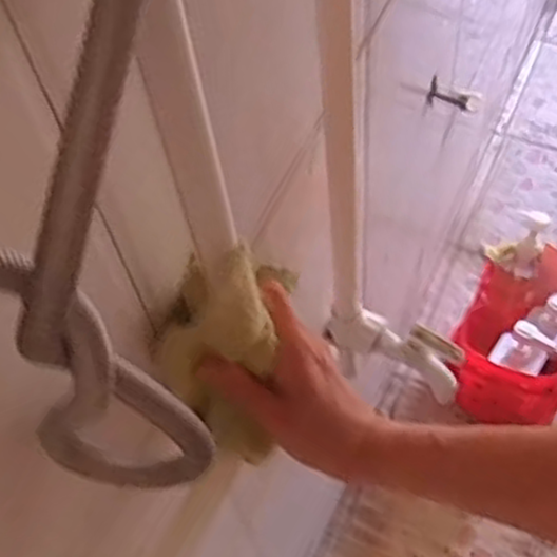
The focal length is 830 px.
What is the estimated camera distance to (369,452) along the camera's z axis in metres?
0.451

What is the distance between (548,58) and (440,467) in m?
1.489

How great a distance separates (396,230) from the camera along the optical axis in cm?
143.9

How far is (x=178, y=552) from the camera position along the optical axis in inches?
46.90

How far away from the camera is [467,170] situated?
1.564 meters

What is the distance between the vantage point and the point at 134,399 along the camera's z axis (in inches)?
12.59

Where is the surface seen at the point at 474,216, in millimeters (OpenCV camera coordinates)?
(369, -116, 1548)

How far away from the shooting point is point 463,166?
1563mm

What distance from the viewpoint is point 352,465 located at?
1.500ft

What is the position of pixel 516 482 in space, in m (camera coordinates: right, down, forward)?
(0.119, 0.102, 0.408)

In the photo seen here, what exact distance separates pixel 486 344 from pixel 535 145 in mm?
484

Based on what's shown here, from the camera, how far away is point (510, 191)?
158.0 cm

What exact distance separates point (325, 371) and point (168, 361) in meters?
0.086

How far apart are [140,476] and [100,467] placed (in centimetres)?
1.9

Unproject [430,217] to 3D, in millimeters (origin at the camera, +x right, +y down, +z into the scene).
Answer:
(276, -109, 1489)

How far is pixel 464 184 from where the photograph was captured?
5.088 feet

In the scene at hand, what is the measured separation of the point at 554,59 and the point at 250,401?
58.85 inches
